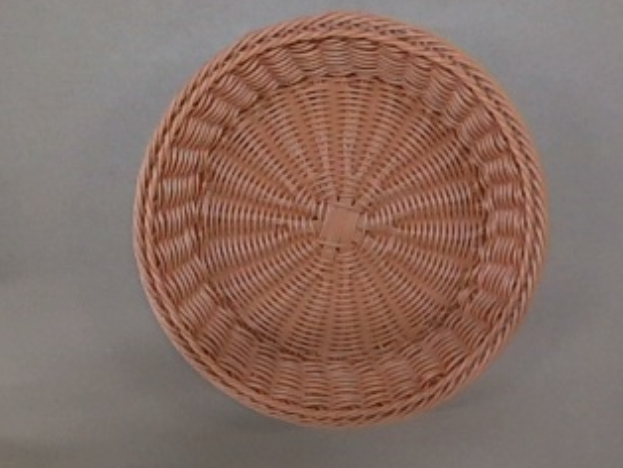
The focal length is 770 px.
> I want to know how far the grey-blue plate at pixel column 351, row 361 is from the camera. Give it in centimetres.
Not in this picture
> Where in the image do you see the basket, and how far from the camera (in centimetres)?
column 340, row 217, 58.8 centimetres
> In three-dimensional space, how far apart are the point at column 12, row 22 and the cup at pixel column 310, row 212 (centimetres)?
Can't see any cup
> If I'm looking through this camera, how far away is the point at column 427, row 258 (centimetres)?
59.0
